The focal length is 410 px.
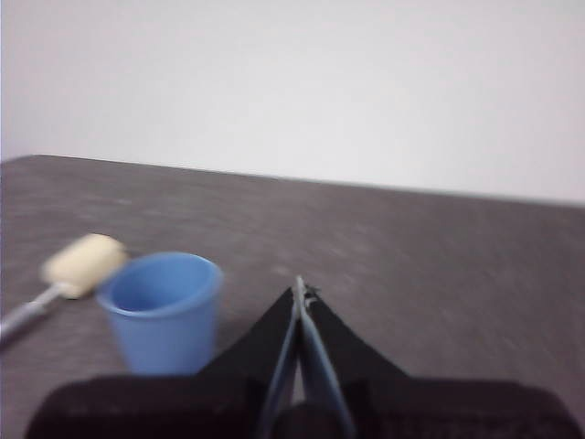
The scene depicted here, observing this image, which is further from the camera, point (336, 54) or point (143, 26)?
point (143, 26)

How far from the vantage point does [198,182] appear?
32.04 inches

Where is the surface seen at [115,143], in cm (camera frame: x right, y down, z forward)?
(-40.1, -16.4, 90.1)

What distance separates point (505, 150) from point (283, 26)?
1.398ft

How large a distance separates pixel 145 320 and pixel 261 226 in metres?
0.38

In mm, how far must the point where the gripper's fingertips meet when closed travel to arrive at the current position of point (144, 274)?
232

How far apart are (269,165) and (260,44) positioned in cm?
22.2

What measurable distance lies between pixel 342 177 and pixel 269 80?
22.6cm

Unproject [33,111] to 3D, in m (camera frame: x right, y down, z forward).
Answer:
(-0.594, -0.239, 0.922)

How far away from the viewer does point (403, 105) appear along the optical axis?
702 millimetres

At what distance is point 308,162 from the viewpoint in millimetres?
798

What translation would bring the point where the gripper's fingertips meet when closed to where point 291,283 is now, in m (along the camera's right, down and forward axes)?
(-0.010, 0.053, 0.362)

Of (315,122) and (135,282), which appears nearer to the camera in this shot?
(135,282)

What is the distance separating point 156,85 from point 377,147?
44.7cm

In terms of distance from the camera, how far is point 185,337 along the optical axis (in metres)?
0.28

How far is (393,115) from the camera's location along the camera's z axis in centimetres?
71.4

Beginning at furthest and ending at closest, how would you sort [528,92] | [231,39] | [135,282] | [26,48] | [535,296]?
[26,48], [231,39], [528,92], [535,296], [135,282]

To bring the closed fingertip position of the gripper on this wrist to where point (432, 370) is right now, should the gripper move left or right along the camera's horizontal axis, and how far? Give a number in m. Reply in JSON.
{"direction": "right", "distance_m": 0.119}

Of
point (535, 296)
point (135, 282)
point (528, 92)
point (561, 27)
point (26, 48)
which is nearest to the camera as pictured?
point (135, 282)

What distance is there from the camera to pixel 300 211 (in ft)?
2.24

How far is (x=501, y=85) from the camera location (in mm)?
647

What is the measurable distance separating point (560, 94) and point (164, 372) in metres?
0.67

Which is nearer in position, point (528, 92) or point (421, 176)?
point (528, 92)

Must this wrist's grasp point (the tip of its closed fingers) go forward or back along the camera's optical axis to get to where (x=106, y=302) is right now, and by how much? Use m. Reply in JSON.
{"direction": "forward", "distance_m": 0.146}

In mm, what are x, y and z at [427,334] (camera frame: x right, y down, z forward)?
(127, 116, 413)

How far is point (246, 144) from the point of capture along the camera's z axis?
2.684 feet

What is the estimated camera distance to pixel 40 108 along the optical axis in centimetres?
91.5
